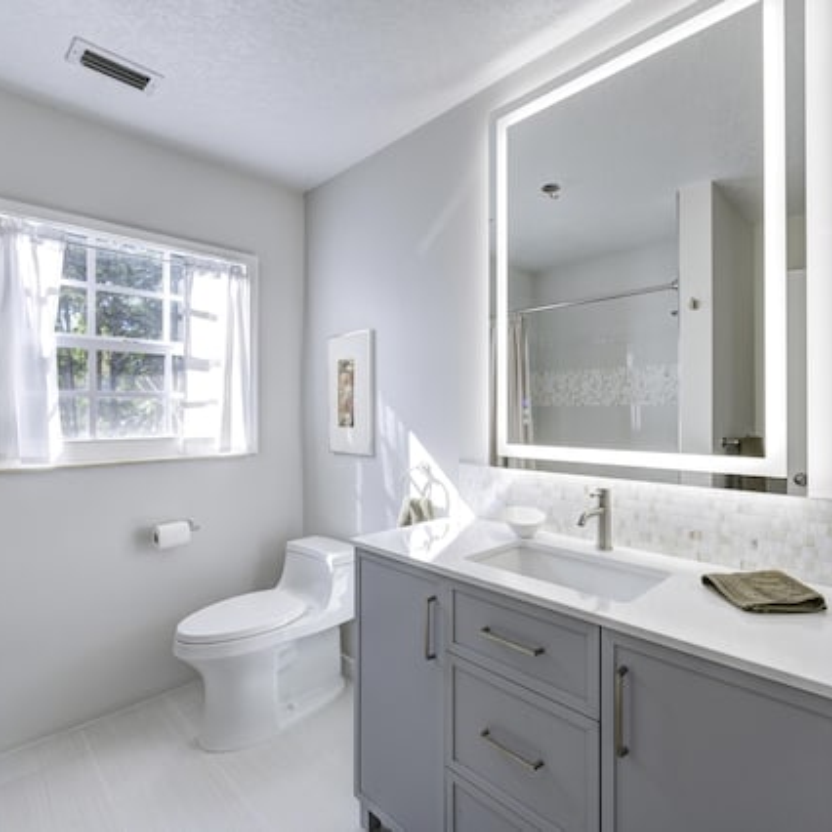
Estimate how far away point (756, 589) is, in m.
1.136
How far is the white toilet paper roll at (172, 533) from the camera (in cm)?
237.7
